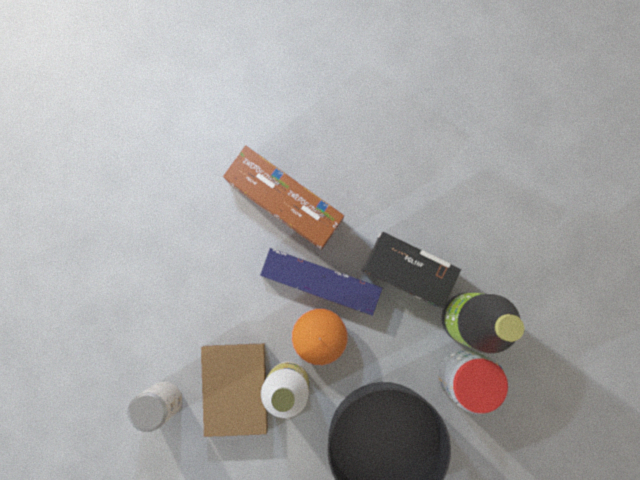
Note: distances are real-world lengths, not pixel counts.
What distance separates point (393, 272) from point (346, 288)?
0.080 meters

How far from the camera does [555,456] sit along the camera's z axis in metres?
1.285

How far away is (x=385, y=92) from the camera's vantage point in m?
1.313

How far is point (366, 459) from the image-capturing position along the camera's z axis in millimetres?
1280

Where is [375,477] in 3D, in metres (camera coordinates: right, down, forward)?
(0.082, 0.350, 1.279)

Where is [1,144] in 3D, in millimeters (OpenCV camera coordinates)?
(-480, -144, 1309)

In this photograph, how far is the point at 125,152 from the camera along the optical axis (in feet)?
4.292

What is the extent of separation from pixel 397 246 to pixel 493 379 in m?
0.226

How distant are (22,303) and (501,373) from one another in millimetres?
705

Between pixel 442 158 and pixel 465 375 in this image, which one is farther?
pixel 442 158

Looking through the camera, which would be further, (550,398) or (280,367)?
(550,398)

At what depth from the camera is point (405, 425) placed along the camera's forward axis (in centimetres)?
128.3

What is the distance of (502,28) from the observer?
1.318 m

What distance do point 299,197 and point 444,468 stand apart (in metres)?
0.425

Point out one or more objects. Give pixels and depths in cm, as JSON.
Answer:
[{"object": "can", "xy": [154, 406], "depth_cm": 115.6}]

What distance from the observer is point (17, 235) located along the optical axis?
1302mm

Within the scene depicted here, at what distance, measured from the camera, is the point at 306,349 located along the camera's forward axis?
4.018 ft
